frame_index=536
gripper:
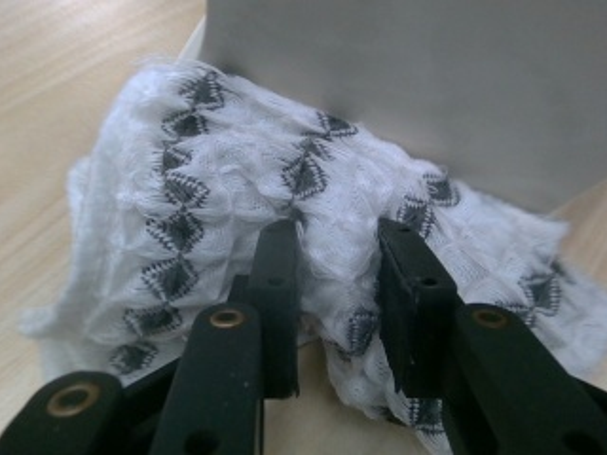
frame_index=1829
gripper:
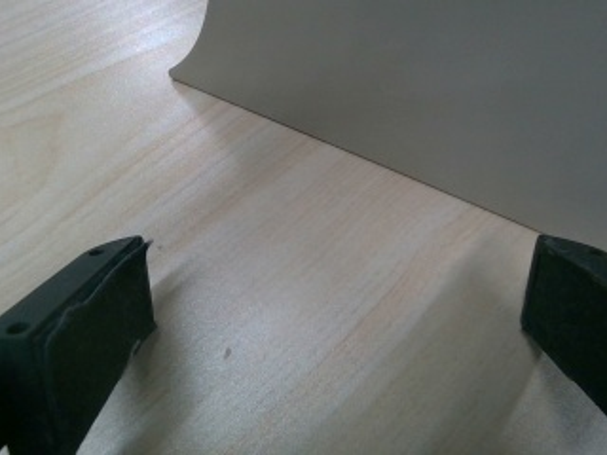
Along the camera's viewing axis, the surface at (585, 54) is 7.4 centimetres out.
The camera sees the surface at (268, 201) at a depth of 11.6 centimetres.
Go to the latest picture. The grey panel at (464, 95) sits 9.2 centimetres from the camera.
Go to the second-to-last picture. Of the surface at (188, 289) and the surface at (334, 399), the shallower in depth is the surface at (188, 289).
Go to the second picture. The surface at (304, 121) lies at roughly 12.3 centimetres from the camera.
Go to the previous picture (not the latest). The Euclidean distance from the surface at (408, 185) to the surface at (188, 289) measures 6.2 centimetres.
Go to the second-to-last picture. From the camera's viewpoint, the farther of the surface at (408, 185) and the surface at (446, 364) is the surface at (408, 185).
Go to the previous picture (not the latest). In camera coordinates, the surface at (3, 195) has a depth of 12.9 centimetres.
